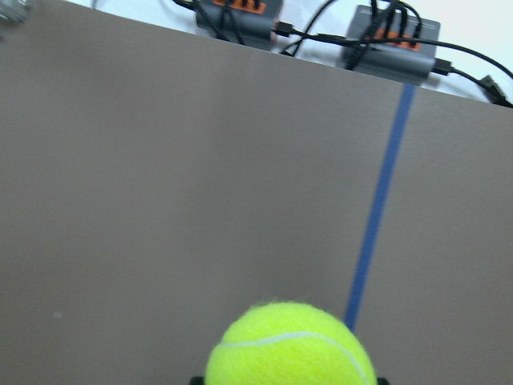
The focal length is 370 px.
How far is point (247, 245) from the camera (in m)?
0.293
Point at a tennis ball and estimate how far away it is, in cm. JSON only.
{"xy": [282, 342], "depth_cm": 13.3}
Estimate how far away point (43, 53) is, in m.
0.319
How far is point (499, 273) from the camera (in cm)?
27.7
